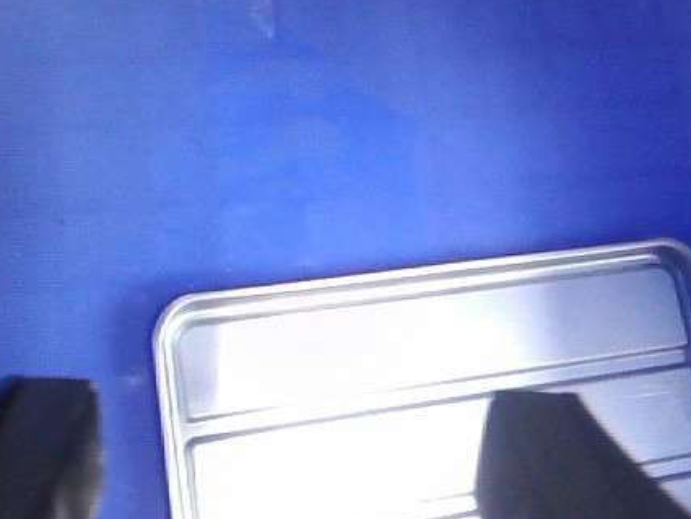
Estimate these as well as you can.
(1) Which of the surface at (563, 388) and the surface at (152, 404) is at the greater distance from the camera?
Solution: The surface at (563, 388)
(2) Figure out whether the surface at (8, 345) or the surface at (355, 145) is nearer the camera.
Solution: The surface at (8, 345)
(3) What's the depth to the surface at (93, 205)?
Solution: 293mm
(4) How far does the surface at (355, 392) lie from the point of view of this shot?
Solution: 303mm
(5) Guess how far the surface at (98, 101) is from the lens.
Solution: 303mm
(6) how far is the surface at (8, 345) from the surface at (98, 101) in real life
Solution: 98mm
